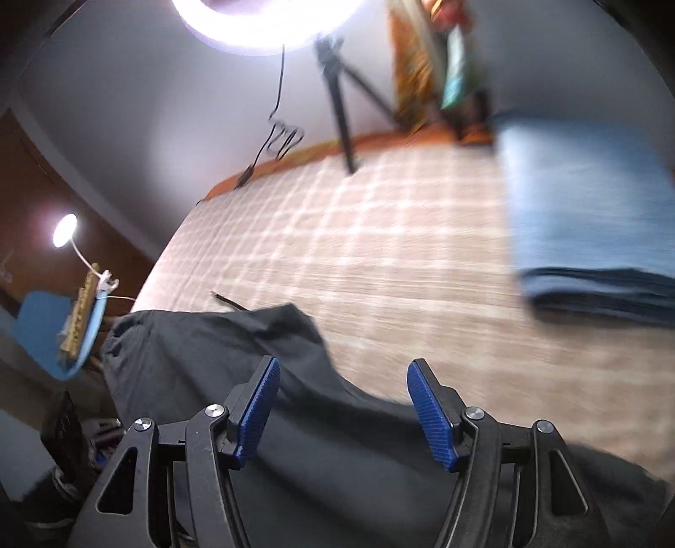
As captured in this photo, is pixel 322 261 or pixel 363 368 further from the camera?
pixel 322 261

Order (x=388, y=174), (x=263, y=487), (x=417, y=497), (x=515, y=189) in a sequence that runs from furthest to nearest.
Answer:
(x=388, y=174) > (x=515, y=189) > (x=263, y=487) > (x=417, y=497)

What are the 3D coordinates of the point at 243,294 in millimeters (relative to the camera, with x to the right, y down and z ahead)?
(-119, 3, 304)

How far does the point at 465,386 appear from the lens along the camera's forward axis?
15.6cm

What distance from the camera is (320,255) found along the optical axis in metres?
0.281

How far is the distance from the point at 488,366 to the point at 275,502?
19.0cm

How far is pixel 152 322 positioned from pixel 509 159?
571 millimetres

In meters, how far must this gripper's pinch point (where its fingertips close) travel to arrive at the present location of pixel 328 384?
0.070

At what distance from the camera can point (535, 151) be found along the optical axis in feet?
0.593

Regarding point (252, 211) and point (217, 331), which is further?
point (252, 211)

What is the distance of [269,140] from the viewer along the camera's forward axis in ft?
1.564

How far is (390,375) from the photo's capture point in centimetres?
18.5

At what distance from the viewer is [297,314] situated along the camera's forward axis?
0.771ft

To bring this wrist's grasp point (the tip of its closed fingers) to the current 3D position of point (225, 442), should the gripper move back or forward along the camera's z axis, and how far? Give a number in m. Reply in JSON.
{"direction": "back", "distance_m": 0.066}

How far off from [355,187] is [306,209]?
0.236 feet

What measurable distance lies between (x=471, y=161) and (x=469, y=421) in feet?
1.005

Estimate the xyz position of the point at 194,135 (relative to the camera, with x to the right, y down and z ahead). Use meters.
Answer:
(-0.380, -0.409, 0.511)

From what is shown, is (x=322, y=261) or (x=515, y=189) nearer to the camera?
(x=515, y=189)

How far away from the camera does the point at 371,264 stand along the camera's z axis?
9.68 inches

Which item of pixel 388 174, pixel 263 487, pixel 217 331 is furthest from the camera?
pixel 388 174

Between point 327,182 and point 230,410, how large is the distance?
0.344 m

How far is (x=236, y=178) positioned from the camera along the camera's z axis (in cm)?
57.7

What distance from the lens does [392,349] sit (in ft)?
0.638

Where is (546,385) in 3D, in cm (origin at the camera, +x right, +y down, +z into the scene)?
(14.2, 6.4, 12.8)

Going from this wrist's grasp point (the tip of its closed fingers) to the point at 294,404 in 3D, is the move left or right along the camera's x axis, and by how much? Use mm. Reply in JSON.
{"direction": "left", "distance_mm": 37}

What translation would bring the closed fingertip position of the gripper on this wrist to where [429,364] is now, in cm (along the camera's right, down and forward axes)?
(6.4, 1.6, 4.7)

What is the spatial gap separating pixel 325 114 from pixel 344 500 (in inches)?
20.83
